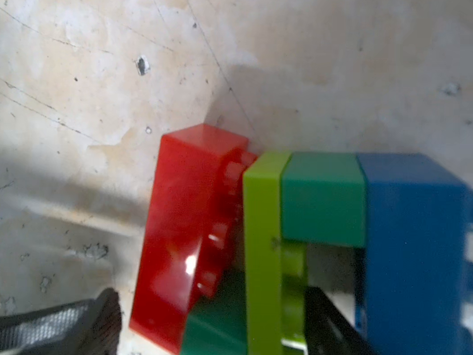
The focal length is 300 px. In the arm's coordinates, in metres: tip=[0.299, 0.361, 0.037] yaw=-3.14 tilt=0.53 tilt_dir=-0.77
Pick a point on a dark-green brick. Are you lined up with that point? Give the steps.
Dark-green brick: pixel (323, 197)
Going straight down, the gripper lands at: (204, 304)
Offset right in the image ≈ 0.033 m
Offset up in the image ≈ 0.039 m
Image right, in the arm's axes = (cos(yaw), sin(yaw)) = (cos(-3.14), sin(-3.14)) = (-1.000, -0.002)
Image up, in the arm's axes = (-sin(yaw), cos(yaw)) = (0.002, -1.000)
Move = offset right · image right + offset up · image up = 0.033 · (-1.000, -0.002) + 0.039 · (0.002, -1.000) = (-0.033, -0.039) m
New position = tip + move = (0.299, 0.361) + (-0.033, -0.039) = (0.266, 0.322) m
Distance to move = √((-0.033)² + (-0.039)²) = 0.051 m
Lined up (within 0.02 m)? 0.051 ≥ 0.02, so no
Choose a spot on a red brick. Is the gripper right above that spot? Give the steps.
Red brick: pixel (178, 234)
Going straight down, the gripper lands at: (204, 304)
Offset right in the image ≈ -0.007 m
Offset up in the image ≈ 0.022 m
Image right, in the arm's axes = (cos(yaw), sin(yaw)) = (cos(-3.14), sin(-3.14)) = (-1.000, -0.002)
Image up, in the arm's axes = (-sin(yaw), cos(yaw)) = (0.002, -1.000)
Move = offset right · image right + offset up · image up = -0.007 · (-1.000, -0.002) + 0.022 · (0.002, -1.000) = (0.007, -0.022) m
New position = tip + move = (0.299, 0.361) + (0.007, -0.022) = (0.306, 0.339) m
Distance to move = √(0.007² + (-0.022)²) = 0.023 m
Lined up (within 0.02 m)? 0.023 ≥ 0.02, so no
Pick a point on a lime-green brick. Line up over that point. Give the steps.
Lime-green brick: pixel (263, 266)
Going straight down, the gripper lands at: (204, 304)
Offset right in the image ≈ 0.020 m
Offset up in the image ≈ 0.020 m
Image right, in the arm's axes = (cos(yaw), sin(yaw)) = (cos(-3.14), sin(-3.14)) = (-1.000, -0.002)
Image up, in the arm's axes = (-sin(yaw), cos(yaw)) = (0.002, -1.000)
Move = offset right · image right + offset up · image up = 0.020 · (-1.000, -0.002) + 0.020 · (0.002, -1.000) = (-0.020, -0.020) m
New position = tip + move = (0.299, 0.361) + (-0.020, -0.020) = (0.279, 0.341) m
Distance to move = √((-0.020)² + (-0.020)²) = 0.028 m
Lined up before moving (within 0.02 m)? 0.028 ≥ 0.02, so no
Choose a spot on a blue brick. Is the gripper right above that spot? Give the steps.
Blue brick: pixel (418, 266)
Going straight down, the gripper lands at: (204, 304)
Offset right in the image ≈ 0.053 m
Offset up in the image ≈ 0.027 m
Image right, in the arm's axes = (cos(yaw), sin(yaw)) = (cos(-3.14), sin(-3.14)) = (-1.000, -0.002)
Image up, in the arm's axes = (-sin(yaw), cos(yaw)) = (0.002, -1.000)
Move = offset right · image right + offset up · image up = 0.053 · (-1.000, -0.002) + 0.027 · (0.002, -1.000) = (-0.053, -0.027) m
New position = tip + move = (0.299, 0.361) + (-0.053, -0.027) = (0.246, 0.334) m
Distance to move = √((-0.053)² + (-0.027)²) = 0.059 m
Lined up (within 0.02 m)? 0.059 ≥ 0.02, so no
